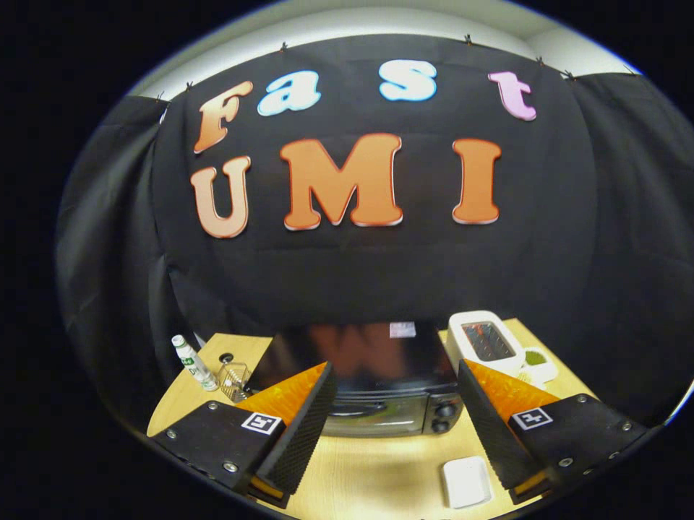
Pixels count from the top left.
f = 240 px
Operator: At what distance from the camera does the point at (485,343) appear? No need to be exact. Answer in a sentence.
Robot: In camera coordinates, the point at (485,343) has a depth of 349 mm.
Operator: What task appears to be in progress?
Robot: Possibly a tabletop manipulation task near an oven.
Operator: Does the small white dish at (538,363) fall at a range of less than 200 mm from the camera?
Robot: No
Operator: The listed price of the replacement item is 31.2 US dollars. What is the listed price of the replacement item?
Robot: The listed price is 31.2 US dollars.
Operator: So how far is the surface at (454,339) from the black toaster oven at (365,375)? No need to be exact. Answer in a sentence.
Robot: Going straight from the surface at (454,339) to the black toaster oven at (365,375) covers 204 mm.
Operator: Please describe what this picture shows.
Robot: A fisheye view shows a two-jawed gripper facing a wooden table with a black toaster oven, a bottle, a wire basket and white containers, in front of a black curtain bearing the letters "Fast UMI".
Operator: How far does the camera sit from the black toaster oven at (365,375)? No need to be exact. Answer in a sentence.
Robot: The photo places the black toaster oven at (365,375) at a depth of 282 mm.
